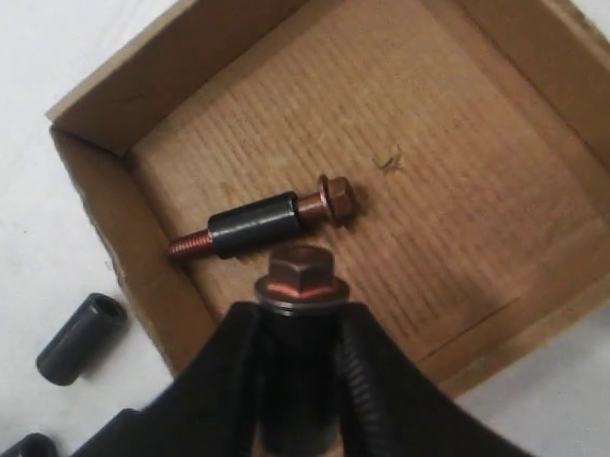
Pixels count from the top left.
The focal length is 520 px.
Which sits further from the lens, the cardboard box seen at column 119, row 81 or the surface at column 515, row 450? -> cardboard box seen at column 119, row 81
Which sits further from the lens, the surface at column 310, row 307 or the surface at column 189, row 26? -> surface at column 189, row 26
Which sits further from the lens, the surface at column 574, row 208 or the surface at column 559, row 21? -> surface at column 574, row 208
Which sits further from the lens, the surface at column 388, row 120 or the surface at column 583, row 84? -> surface at column 388, row 120
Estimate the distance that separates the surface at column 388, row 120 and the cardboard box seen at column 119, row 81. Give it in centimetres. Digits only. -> 10.2
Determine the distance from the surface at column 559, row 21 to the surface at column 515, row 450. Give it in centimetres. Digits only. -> 13.4
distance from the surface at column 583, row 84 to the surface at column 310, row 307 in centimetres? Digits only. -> 12.0
